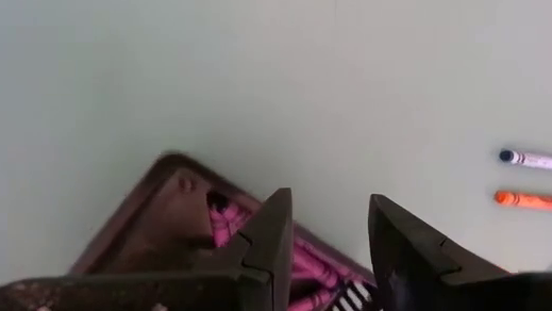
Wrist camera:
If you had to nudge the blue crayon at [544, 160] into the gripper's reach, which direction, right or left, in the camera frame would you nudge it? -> Left.
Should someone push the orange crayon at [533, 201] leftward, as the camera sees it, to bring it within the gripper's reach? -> Yes.
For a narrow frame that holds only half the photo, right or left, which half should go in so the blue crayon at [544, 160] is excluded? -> Left.
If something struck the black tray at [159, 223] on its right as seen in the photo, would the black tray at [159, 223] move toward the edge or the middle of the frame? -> The edge.
